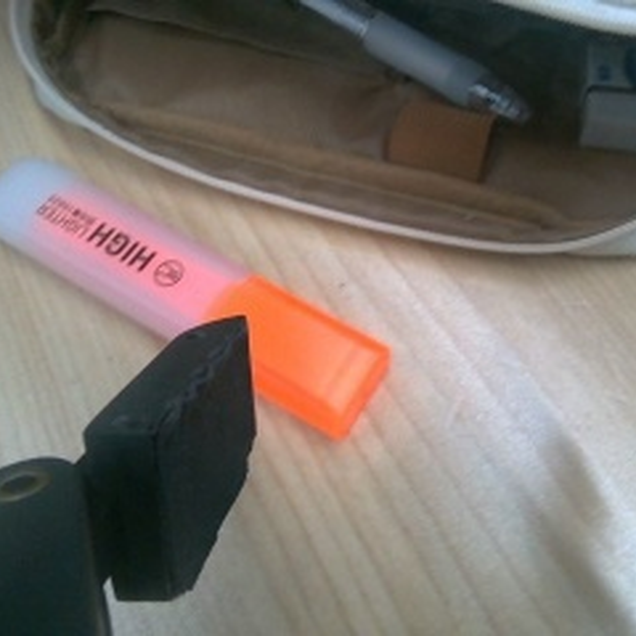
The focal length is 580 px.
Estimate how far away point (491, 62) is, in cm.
16.7
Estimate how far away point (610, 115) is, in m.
0.149
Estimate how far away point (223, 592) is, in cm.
12.2
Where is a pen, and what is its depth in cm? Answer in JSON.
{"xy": [396, 46], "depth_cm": 16.0}
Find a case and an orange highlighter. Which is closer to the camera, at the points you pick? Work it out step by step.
Case: at (226, 86), depth ≈ 17.2 cm
Orange highlighter: at (178, 287), depth ≈ 13.9 cm
Compare the depths: 13.9 < 17.2
Closer to the camera: orange highlighter
